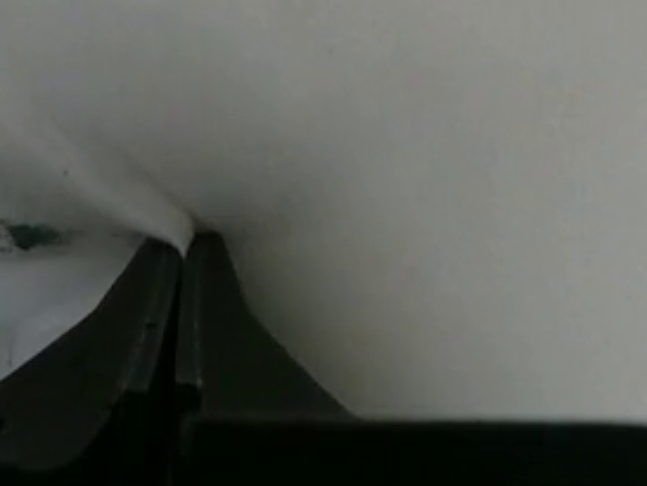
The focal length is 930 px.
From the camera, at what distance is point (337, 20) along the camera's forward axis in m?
0.131

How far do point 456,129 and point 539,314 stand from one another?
30 millimetres

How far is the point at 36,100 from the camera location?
0.451 feet

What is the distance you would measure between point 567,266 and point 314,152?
0.041 m

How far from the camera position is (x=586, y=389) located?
147mm

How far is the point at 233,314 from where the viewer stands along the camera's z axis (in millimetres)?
107

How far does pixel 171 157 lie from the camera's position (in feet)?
0.461

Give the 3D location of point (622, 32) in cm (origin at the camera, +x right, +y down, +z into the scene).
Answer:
(4.4, -3.2, 14.1)

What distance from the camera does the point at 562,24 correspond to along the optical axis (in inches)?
5.43

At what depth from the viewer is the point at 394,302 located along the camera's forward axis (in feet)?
0.474

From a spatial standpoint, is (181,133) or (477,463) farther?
(181,133)

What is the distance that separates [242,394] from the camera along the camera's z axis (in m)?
0.085

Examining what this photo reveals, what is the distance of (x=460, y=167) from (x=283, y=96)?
0.093 ft

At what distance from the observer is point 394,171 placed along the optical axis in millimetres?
140

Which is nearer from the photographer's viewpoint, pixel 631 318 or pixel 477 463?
pixel 477 463

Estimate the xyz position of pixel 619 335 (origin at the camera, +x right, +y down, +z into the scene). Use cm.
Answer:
(4.4, 1.3, 14.6)

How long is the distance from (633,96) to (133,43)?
7.5 centimetres

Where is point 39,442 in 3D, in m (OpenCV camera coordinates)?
(-0.022, 0.015, 0.071)

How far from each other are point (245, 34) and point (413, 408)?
0.201ft

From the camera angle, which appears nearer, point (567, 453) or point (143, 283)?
point (567, 453)

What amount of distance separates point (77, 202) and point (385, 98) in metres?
0.052
